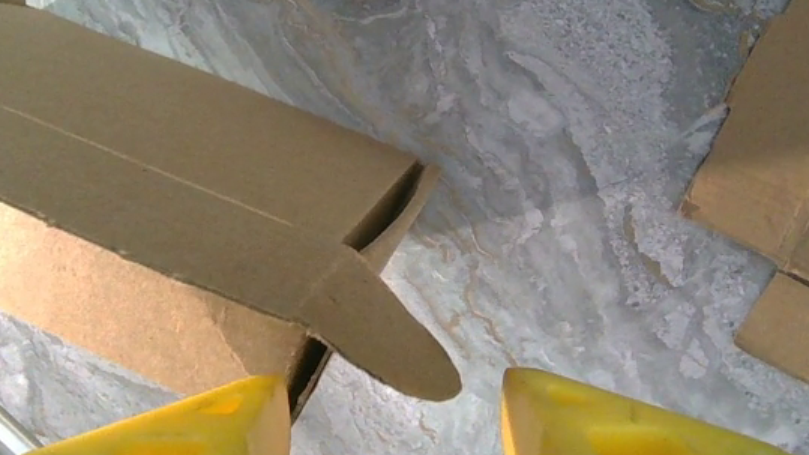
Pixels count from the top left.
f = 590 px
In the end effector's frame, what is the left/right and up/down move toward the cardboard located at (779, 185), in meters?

right by 0.151 m, down by 0.027 m

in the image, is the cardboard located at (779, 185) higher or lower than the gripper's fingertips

higher

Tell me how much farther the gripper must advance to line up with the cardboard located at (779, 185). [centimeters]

13.3 cm

